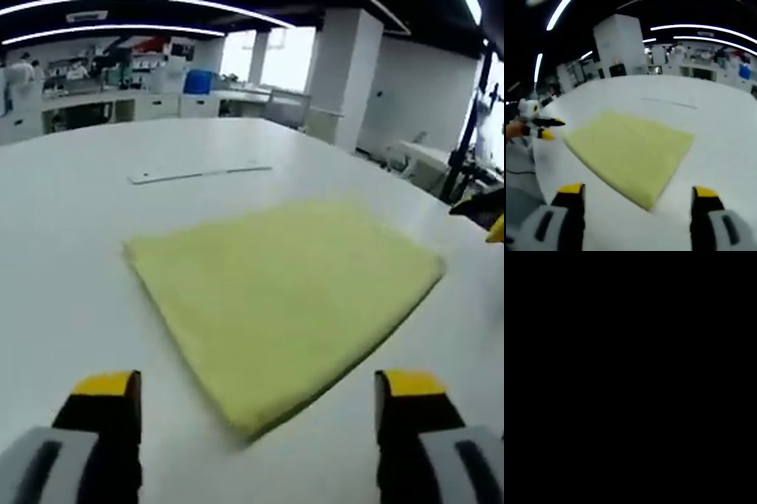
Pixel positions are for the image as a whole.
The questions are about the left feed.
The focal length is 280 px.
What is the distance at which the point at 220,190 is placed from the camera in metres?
0.445

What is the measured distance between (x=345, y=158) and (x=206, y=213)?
0.619m

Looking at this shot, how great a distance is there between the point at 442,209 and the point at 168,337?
0.734 meters

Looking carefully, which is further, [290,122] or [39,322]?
[290,122]

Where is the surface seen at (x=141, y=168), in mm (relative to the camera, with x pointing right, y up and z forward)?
(-212, 162, 489)

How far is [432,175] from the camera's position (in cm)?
202.9

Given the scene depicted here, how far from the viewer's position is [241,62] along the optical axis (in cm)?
591.8

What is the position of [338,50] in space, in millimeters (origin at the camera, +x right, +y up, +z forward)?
(1407, 3321, 3534)

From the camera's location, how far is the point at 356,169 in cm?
72.0

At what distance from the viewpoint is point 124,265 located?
0.263 metres

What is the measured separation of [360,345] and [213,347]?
128 millimetres

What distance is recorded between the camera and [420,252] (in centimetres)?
38.1

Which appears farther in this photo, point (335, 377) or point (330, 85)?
point (330, 85)

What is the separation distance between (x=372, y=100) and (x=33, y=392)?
575.4cm

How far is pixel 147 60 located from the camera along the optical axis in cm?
480.7

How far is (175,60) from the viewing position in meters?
2.027

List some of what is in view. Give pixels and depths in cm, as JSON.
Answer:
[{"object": "thin grey strip", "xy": [201, 175], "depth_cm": 49.2}, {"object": "pale yellow garment", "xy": [283, 293], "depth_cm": 26.3}]

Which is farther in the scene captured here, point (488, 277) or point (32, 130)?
point (32, 130)
